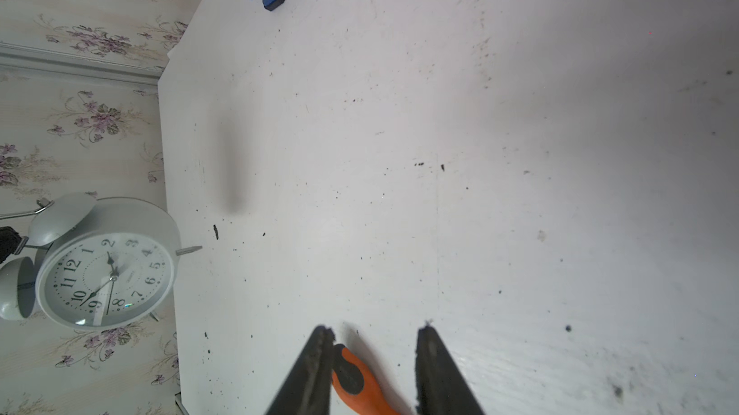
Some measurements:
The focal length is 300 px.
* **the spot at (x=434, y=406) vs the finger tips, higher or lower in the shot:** lower
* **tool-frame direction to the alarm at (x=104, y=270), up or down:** down
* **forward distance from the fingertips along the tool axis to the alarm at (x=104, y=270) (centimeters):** 19
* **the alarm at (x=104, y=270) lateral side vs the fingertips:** left
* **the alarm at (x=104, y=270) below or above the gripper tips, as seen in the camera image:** above
